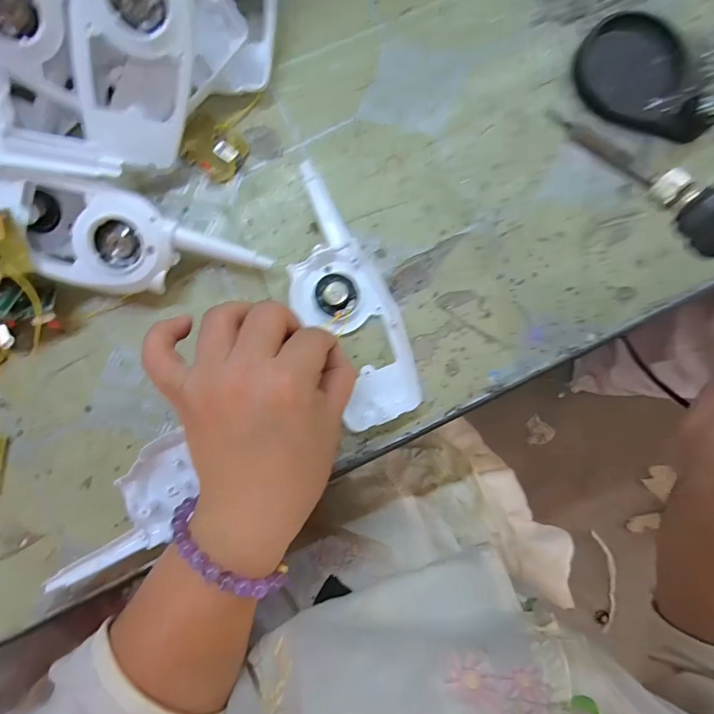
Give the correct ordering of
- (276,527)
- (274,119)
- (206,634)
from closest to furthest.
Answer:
(276,527) < (206,634) < (274,119)

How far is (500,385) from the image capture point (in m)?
0.279

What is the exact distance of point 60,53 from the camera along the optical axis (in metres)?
0.216

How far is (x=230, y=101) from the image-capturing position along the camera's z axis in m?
0.276

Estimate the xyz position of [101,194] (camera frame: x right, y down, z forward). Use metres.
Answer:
(-0.145, -0.091, 0.234)

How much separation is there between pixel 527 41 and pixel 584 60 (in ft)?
0.125

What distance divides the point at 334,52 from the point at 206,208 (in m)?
0.134

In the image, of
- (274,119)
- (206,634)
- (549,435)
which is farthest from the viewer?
(549,435)

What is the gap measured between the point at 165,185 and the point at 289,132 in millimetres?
89

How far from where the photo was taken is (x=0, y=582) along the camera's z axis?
0.846 ft

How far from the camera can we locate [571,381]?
0.953 metres

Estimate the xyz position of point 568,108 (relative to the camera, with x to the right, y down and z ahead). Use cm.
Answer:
(13.6, -16.1, 28.8)

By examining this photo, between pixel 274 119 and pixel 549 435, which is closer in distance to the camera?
pixel 274 119

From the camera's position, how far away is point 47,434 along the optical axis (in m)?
0.264

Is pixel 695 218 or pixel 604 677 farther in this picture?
pixel 604 677

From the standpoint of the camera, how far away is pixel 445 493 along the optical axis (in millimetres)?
373

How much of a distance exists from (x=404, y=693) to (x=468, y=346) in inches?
7.46

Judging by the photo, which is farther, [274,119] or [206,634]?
[274,119]

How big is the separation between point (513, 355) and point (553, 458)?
78.1 cm

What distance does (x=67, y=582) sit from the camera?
23.4cm

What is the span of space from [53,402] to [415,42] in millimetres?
335

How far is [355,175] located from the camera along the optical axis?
0.281 meters

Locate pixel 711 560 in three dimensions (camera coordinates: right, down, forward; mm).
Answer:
(192, 111, 242)
